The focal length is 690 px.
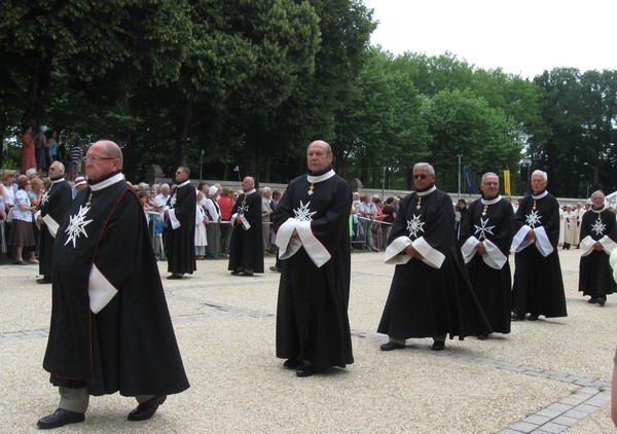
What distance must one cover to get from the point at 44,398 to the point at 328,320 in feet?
7.97

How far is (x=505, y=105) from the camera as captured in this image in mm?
72250

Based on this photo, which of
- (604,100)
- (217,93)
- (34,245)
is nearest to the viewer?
(34,245)

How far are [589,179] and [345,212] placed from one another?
75.4 meters

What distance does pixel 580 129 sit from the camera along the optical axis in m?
74.2

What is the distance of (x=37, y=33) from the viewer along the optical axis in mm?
19688

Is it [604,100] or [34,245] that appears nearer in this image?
[34,245]

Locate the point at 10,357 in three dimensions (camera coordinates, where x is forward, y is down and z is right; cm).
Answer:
(629, 127, -270)

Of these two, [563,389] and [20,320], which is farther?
[20,320]

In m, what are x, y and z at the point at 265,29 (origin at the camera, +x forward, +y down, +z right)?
(27.83, -7.54, -1.71)

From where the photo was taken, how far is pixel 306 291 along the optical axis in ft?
20.7

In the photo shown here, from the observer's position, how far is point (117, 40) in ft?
70.7

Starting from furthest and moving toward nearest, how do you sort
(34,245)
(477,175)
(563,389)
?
(477,175) > (34,245) > (563,389)

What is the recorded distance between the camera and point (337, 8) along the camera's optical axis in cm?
3269

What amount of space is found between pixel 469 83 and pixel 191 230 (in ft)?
211

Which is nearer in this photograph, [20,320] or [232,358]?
[232,358]

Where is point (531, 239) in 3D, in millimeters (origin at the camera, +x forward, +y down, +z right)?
(9914, 316, 3185)

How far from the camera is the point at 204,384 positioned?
5621mm

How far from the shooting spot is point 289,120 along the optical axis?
104ft

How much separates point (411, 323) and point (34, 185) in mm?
10516

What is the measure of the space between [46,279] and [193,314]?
394 cm

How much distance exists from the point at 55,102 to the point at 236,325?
29.7 m

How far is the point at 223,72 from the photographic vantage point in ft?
87.1
